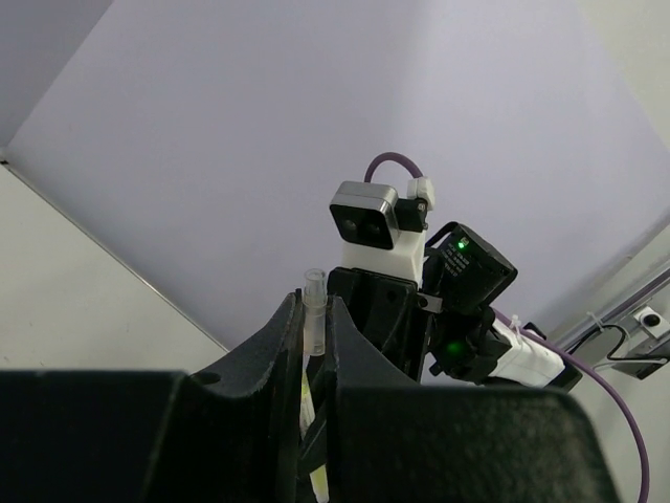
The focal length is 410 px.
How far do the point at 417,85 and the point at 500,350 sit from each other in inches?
19.95

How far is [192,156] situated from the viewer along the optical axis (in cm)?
73.7

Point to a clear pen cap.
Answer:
(315,304)

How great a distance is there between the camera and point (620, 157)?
75.7cm

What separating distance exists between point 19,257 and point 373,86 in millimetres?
605

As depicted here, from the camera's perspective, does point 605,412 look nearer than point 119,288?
No

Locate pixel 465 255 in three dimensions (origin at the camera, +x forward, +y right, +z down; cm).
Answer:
(31.7, 10.2, 0.1)

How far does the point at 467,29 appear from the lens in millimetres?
687

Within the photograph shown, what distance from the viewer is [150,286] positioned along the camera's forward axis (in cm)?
74.9

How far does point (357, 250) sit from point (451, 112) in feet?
1.762

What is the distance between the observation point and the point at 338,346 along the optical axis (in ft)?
0.310

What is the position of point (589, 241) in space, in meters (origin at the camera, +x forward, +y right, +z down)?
(0.805, 0.508, -0.025)

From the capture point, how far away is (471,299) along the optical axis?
324mm

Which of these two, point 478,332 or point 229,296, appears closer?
point 478,332

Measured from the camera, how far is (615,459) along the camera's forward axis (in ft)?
3.303

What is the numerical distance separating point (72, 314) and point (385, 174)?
0.545 meters

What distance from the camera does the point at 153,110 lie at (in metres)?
0.712

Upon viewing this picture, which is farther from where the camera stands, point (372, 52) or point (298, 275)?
point (298, 275)
